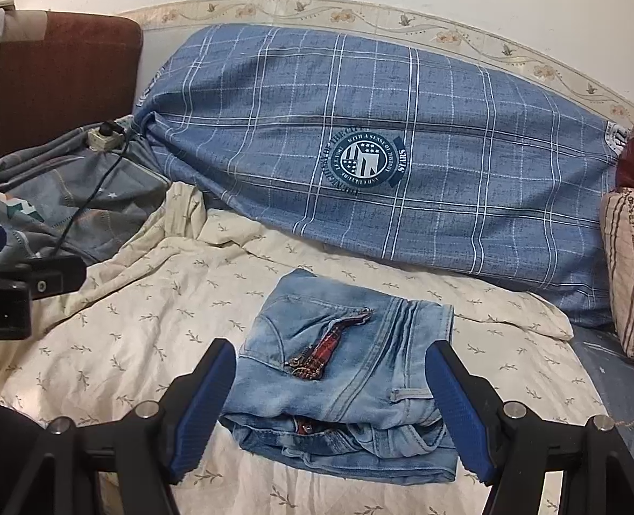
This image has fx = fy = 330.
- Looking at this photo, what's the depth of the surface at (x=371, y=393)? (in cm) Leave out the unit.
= 26.9
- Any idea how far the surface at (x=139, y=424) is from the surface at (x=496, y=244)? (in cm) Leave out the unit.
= 61.0
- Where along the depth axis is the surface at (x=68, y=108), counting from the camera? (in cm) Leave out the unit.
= 69.3
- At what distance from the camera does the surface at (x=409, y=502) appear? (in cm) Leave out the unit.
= 22.5
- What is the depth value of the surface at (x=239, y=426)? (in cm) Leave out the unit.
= 26.0
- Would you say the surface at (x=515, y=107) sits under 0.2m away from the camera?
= no
